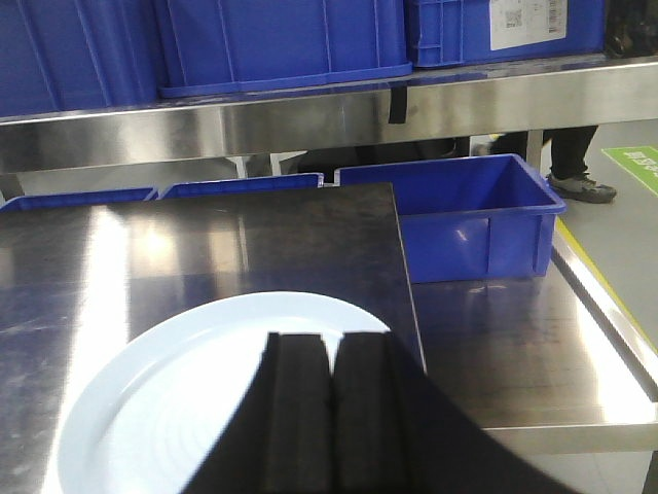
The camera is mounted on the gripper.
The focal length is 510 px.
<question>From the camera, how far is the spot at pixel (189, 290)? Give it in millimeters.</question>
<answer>Depth: 414 mm.</answer>
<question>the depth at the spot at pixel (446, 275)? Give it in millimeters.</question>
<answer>The depth is 1112 mm.</answer>
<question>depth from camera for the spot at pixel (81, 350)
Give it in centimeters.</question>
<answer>35.6 cm.</answer>
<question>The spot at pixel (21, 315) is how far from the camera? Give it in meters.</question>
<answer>The spot at pixel (21, 315) sits about 0.409 m away.</answer>
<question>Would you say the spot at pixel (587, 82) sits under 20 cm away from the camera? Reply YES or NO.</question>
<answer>NO</answer>
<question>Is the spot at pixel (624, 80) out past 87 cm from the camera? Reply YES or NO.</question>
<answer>NO</answer>
